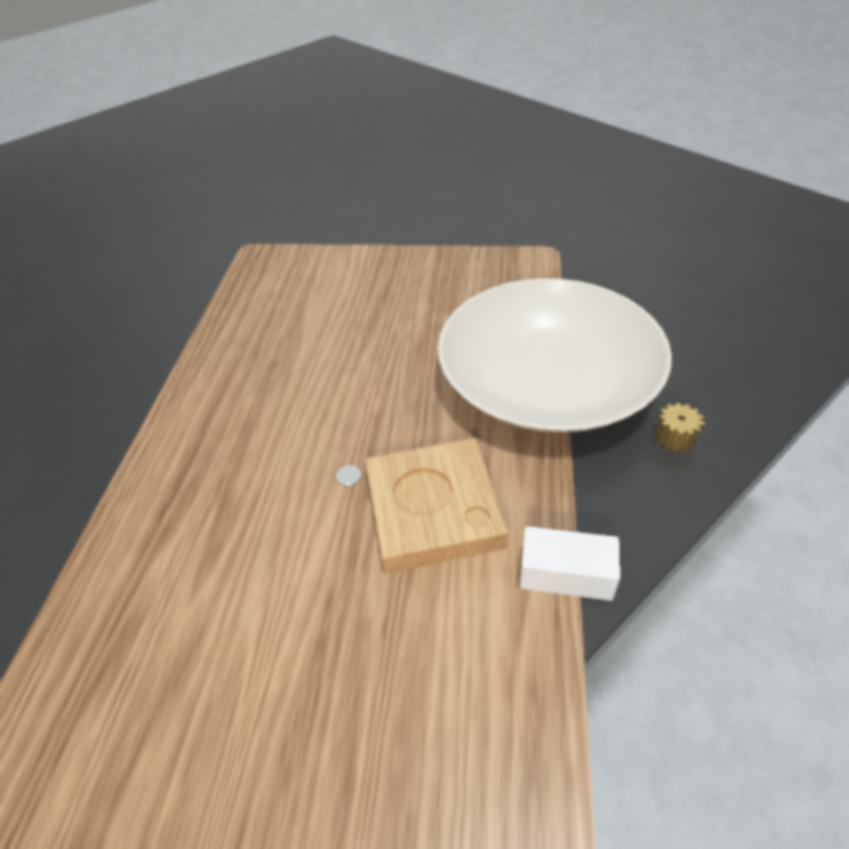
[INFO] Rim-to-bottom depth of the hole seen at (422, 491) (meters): 0.005
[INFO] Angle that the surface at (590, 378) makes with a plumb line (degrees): 90
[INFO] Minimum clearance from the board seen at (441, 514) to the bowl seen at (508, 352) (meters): 0.020
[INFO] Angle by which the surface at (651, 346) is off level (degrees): 52
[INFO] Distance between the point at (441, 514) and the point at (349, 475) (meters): 0.086
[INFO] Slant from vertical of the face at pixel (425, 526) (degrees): 90
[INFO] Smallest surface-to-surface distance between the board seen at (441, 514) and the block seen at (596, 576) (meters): 0.011
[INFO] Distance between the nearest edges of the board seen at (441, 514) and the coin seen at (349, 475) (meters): 0.005
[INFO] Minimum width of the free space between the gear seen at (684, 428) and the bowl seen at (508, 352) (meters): 0.013
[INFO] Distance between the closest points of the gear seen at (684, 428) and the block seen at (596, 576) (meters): 0.110
